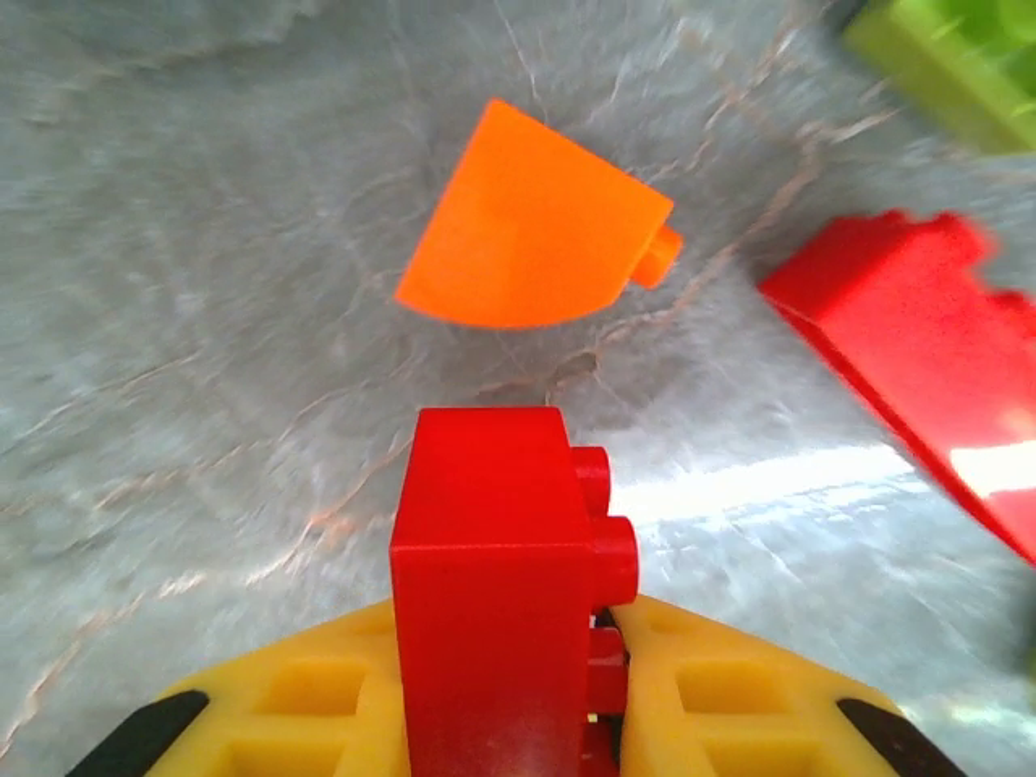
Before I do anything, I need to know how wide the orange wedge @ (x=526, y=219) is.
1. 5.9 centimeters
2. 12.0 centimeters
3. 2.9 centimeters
3. 2.9 centimeters
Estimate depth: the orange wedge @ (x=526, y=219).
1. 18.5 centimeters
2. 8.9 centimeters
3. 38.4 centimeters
2. 8.9 centimeters
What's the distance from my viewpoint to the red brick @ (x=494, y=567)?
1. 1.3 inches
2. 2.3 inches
2. 2.3 inches
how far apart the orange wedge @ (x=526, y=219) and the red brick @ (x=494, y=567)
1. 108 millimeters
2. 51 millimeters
2. 51 millimeters
